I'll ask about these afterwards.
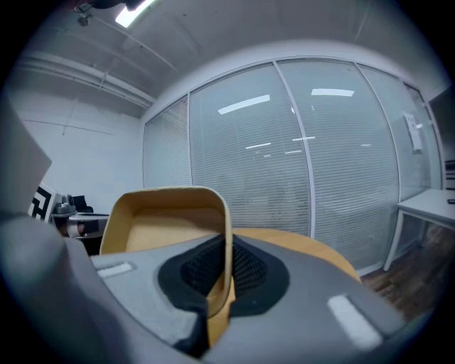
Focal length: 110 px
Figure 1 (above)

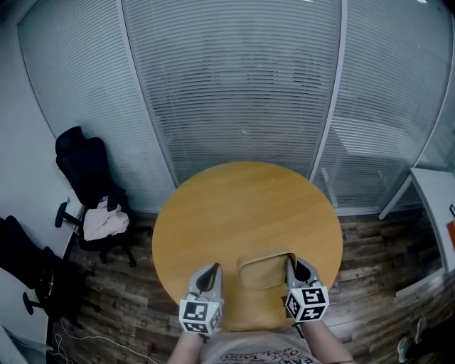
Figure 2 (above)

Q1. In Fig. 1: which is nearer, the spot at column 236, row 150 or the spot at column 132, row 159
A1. spot at column 236, row 150

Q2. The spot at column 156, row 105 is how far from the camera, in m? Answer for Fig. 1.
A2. 1.477

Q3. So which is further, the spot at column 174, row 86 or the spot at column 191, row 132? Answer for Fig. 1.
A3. spot at column 174, row 86

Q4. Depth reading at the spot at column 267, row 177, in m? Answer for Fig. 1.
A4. 0.845

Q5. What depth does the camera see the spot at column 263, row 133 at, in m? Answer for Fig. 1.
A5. 0.848

